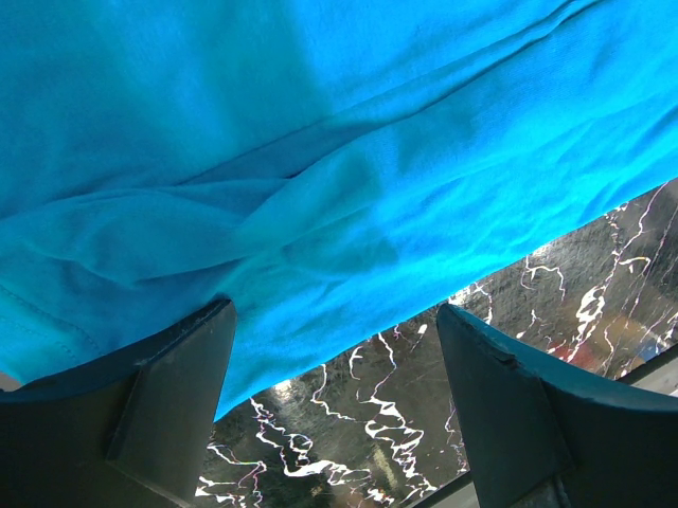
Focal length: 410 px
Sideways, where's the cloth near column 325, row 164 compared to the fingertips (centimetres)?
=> Left 0.2 centimeters.
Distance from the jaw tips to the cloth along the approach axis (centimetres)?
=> About 1.3 centimeters.
